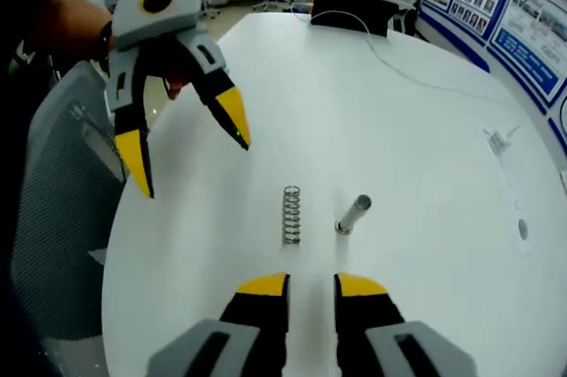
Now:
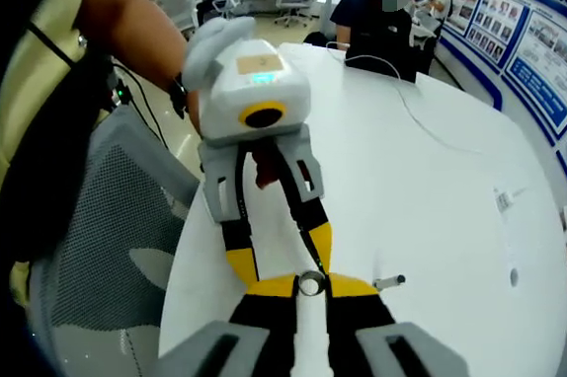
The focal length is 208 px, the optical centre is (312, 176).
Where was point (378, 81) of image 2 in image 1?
[346, 35]
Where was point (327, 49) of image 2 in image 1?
[293, 14]
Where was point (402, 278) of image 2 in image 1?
[366, 201]
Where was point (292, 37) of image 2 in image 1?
hidden
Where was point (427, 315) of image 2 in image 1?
[419, 270]
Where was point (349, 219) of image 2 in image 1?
[304, 150]
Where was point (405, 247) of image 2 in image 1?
[379, 181]
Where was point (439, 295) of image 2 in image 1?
[432, 243]
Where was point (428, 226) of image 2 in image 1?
[407, 159]
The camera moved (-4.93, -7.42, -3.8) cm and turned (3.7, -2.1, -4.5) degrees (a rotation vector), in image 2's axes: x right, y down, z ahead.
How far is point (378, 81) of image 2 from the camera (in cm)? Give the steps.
Match in image 1: (346, 35)
Lens distortion: too large to triangulate
Depth ~ 51.4 cm
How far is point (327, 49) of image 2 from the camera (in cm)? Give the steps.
Match in image 1: (293, 14)
Lens distortion: too large to triangulate
Depth ~ 59.9 cm
